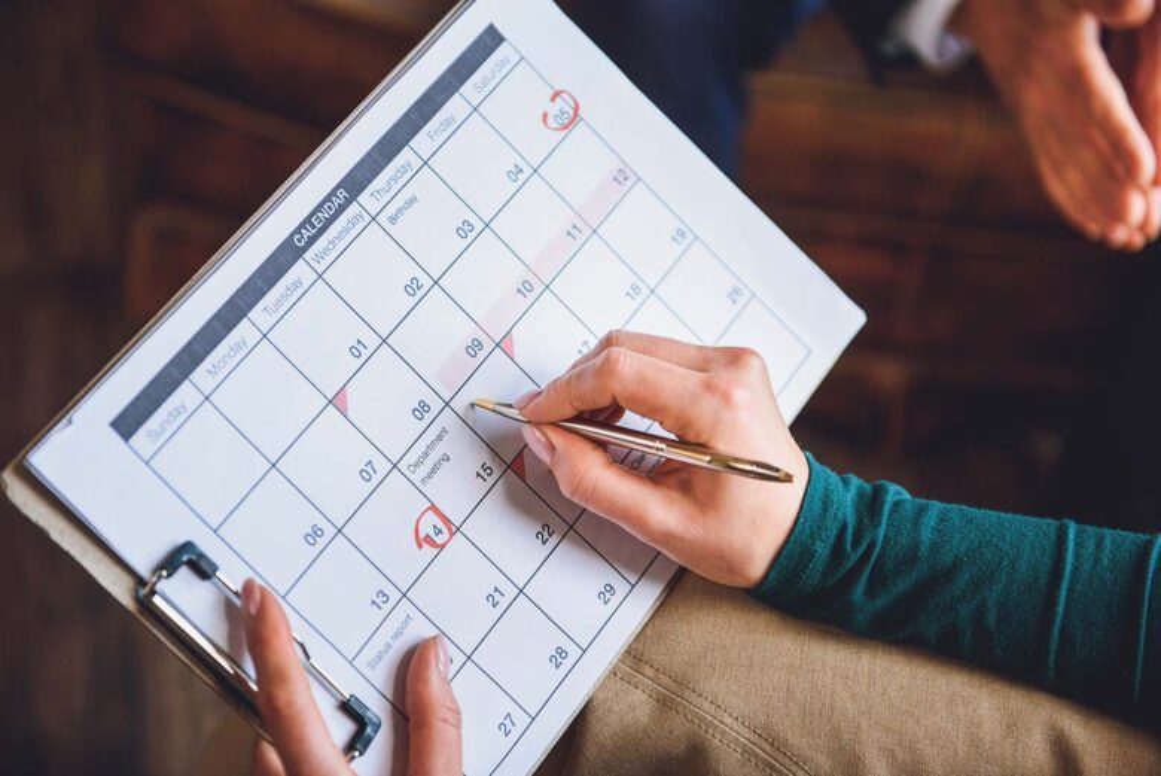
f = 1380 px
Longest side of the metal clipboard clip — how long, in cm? 11 centimetres
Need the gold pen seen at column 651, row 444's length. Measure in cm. 13 centimetres
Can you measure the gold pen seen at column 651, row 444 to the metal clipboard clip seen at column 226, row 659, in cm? 19 centimetres
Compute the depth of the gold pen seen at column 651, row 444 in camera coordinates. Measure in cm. 55 centimetres
